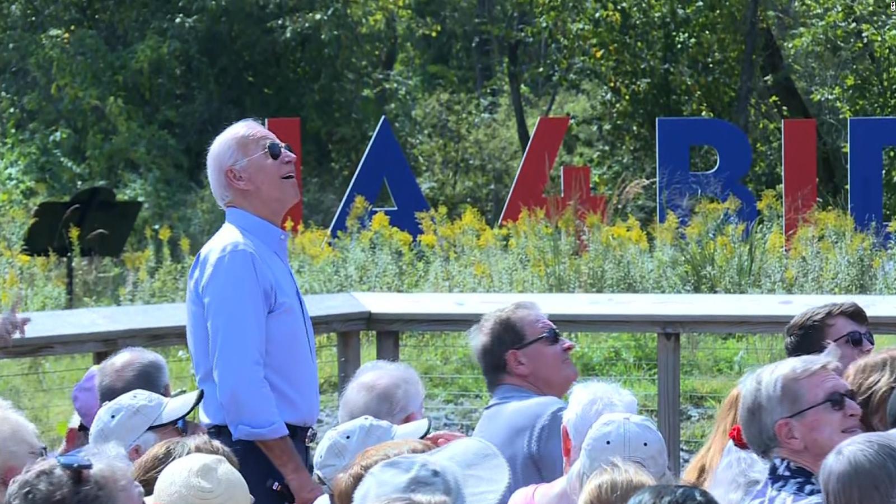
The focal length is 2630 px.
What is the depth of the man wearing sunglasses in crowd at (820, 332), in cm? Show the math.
Edge pixels: (784, 335), (873, 335)
Real span ≈ 25.7 cm
Span in pixels = 873 − 784 = 89 px
Depth = focal length × real span / span in pixels = 2630 × 25.7 / 89 = 759.4 cm
